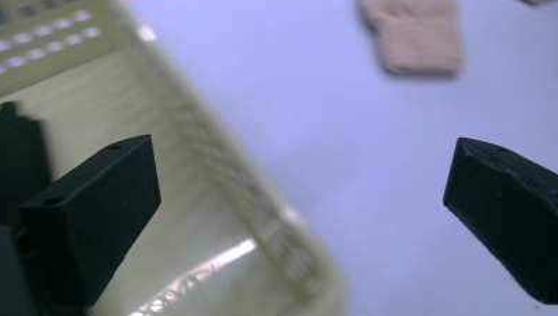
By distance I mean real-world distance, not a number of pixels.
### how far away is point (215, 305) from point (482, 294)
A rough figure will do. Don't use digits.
Six inches.

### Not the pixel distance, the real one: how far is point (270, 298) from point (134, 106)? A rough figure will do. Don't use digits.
Seven inches.

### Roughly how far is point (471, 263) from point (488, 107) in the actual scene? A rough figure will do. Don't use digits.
Six inches.

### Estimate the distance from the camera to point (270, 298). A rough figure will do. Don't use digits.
Seven inches.

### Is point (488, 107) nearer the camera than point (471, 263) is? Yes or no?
No.

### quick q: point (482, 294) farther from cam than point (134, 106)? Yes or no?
No.

